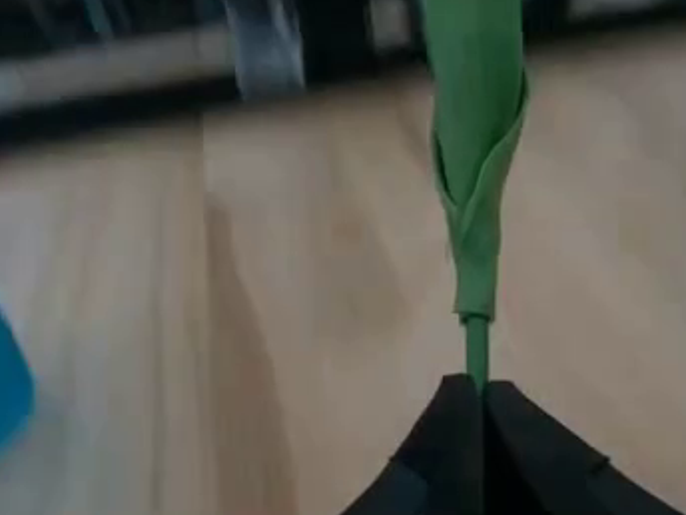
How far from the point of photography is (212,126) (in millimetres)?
487

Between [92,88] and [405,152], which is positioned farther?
[92,88]

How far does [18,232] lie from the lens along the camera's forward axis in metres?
0.41

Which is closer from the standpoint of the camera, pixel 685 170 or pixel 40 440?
pixel 40 440

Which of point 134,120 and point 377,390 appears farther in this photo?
point 134,120

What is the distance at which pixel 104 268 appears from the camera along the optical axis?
36.3 cm

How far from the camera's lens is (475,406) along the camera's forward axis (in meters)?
0.09

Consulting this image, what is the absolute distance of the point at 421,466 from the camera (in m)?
0.07

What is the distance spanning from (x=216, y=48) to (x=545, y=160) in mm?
319

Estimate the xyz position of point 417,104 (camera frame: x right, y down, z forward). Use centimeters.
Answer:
(5.5, -10.9, 47.0)

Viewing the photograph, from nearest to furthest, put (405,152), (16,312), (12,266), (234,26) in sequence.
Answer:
(16,312), (12,266), (405,152), (234,26)

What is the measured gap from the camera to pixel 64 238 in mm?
393

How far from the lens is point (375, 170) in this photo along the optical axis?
1.328 feet

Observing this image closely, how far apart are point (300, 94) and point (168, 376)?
0.29m

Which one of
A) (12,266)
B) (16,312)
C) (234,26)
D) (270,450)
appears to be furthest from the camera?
(234,26)

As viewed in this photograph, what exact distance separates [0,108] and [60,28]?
8.846ft

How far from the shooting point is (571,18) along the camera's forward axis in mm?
521

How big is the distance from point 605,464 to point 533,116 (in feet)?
1.30

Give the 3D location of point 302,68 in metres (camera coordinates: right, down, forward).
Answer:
(-0.029, -0.141, 0.504)

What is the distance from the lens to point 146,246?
0.37 meters

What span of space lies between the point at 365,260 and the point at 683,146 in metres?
0.21

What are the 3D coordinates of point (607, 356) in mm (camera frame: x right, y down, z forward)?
(110, 41, 255)

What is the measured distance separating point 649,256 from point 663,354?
2.63 inches
